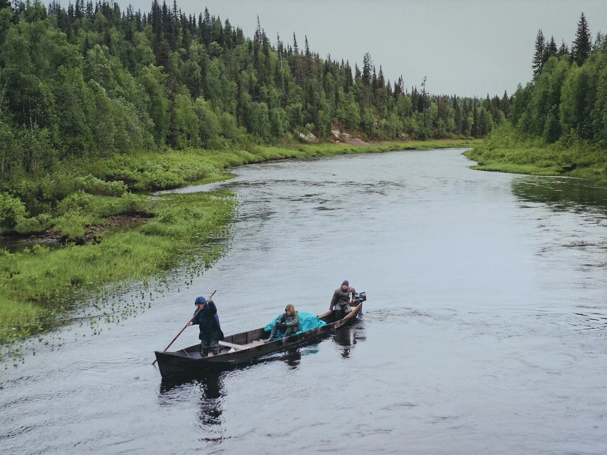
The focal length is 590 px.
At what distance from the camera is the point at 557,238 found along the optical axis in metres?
37.5

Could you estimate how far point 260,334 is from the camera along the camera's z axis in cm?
2076

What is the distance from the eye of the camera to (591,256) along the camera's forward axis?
32.5m

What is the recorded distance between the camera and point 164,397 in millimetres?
16772

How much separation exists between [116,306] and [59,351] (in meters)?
4.98

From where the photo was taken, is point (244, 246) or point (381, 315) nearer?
point (381, 315)

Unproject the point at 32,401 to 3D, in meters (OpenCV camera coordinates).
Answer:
(-7.52, 4.82, 16.22)

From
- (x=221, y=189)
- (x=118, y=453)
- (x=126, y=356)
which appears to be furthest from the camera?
(x=221, y=189)

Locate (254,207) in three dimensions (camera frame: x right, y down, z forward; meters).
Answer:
(-4.35, -1.74, 52.18)

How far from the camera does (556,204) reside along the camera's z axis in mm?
51334

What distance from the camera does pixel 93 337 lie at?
21.0 meters

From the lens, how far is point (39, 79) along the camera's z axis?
66118mm

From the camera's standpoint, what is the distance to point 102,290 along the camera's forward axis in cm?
2682

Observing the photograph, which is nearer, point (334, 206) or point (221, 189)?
point (334, 206)

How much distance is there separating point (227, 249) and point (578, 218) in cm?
2665

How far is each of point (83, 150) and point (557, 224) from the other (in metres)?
54.5

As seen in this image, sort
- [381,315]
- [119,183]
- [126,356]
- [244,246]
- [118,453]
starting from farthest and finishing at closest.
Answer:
1. [119,183]
2. [244,246]
3. [381,315]
4. [126,356]
5. [118,453]

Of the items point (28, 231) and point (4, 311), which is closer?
point (4, 311)

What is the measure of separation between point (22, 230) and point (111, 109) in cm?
4526

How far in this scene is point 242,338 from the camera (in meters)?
20.2

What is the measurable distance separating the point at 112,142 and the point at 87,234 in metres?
42.0

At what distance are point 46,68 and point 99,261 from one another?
158 ft

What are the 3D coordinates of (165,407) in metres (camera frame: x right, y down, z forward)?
(-3.82, 4.98, 16.23)
